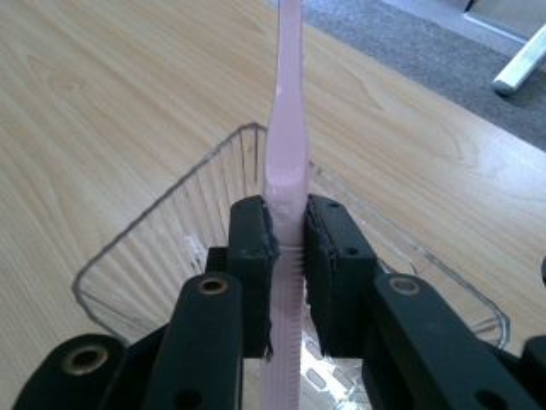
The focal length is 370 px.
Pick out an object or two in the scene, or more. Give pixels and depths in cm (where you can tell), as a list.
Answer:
- clear ribbed cup (147, 248)
- pink toothbrush (287, 128): 10.3 cm

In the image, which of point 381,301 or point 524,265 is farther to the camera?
point 524,265

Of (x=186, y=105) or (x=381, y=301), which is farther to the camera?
(x=186, y=105)

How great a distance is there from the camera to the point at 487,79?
3.886 ft

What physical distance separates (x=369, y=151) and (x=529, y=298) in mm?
138

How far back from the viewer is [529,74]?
1.153 metres

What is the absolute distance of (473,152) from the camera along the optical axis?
11.26 inches

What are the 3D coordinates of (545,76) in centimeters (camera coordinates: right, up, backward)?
(84.3, 40.1, -119.4)

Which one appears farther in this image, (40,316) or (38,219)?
(38,219)

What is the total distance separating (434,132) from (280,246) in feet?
0.786

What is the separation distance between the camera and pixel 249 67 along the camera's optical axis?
0.323 metres

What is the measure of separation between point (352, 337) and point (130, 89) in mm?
293

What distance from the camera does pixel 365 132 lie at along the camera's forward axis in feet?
0.958

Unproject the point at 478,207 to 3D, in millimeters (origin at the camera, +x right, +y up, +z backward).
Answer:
(142, -2, -264)

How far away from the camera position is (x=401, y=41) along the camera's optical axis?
1257mm

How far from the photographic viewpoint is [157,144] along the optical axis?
0.280 metres

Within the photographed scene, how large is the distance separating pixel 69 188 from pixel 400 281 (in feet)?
0.831

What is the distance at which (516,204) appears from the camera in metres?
0.266
